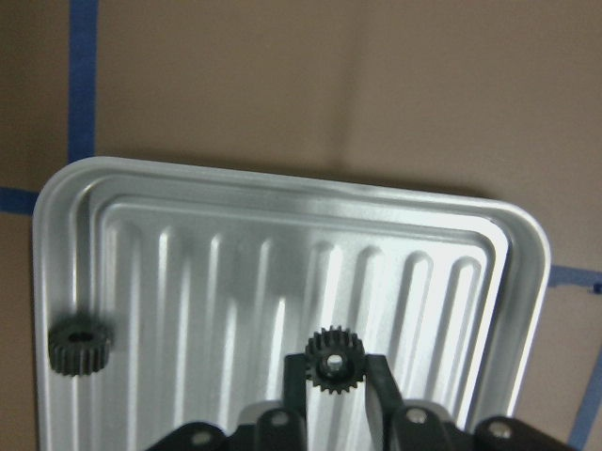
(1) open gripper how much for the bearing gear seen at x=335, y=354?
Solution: I'd estimate 1.9 centimeters.
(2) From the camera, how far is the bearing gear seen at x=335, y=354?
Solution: Around 14.8 centimeters.
